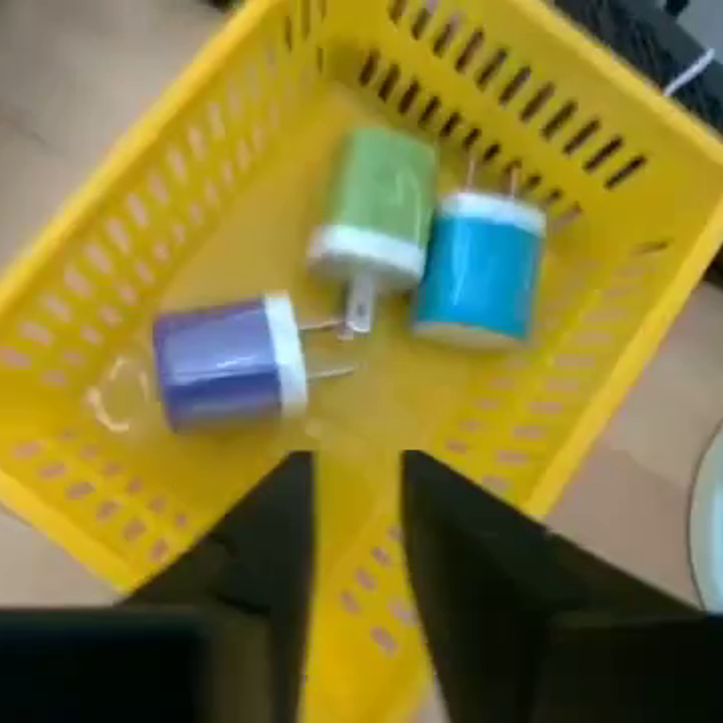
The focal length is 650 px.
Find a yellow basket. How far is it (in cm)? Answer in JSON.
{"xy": [179, 233], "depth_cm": 16.9}
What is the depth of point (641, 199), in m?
0.163
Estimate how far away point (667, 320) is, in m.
0.142
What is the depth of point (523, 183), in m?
0.186
